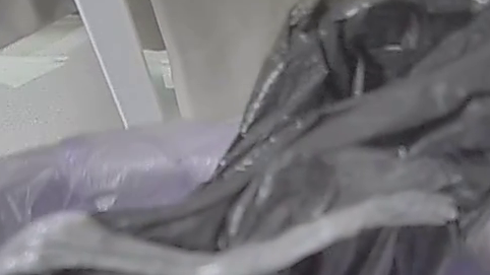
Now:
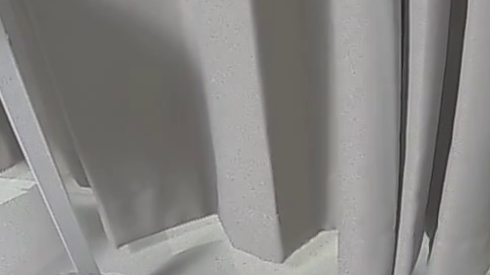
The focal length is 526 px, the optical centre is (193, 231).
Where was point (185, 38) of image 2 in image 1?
out of view
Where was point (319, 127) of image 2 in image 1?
out of view
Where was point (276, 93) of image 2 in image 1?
out of view
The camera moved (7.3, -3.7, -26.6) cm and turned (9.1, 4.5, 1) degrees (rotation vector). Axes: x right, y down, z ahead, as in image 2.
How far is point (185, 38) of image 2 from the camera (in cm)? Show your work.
In image 1: out of view, so can't triangulate
Depth by eye ~ 58.0 cm
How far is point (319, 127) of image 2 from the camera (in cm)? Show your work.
In image 1: out of view, so can't triangulate
Depth by eye ~ 57.8 cm
